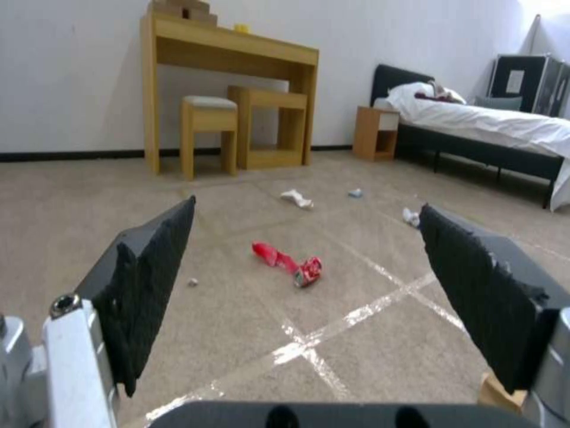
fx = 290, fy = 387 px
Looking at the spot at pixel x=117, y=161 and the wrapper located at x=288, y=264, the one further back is the spot at pixel x=117, y=161.
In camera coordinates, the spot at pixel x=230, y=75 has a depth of 2.52 metres.
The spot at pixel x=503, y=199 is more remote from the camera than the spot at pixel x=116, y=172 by 0.53 metres.
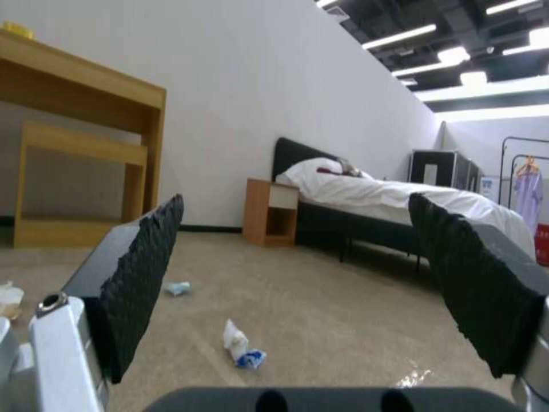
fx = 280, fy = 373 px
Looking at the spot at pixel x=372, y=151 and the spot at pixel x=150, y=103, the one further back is the spot at pixel x=372, y=151.
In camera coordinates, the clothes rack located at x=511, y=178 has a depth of 3.84 metres.
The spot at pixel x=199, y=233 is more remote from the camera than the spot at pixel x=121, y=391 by 1.79 metres.
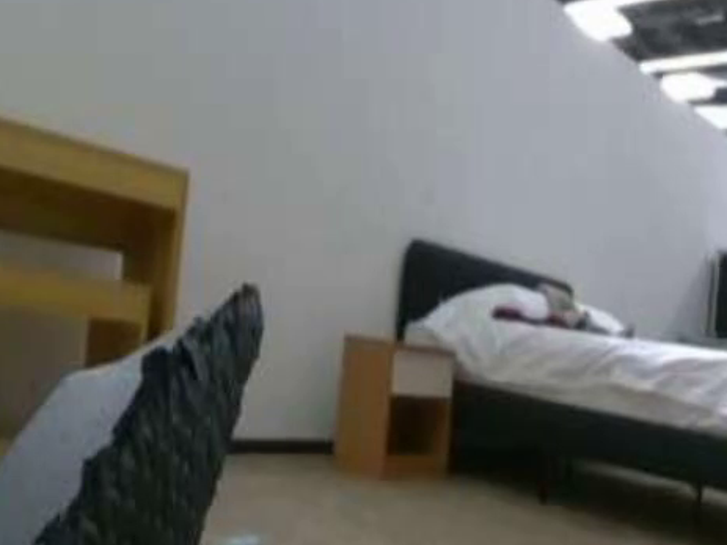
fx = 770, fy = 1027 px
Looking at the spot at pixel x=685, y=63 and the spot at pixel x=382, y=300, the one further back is the spot at pixel x=685, y=63.
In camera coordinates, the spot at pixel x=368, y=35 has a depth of 3.62 metres.
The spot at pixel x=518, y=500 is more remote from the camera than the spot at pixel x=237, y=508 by 0.59 metres.
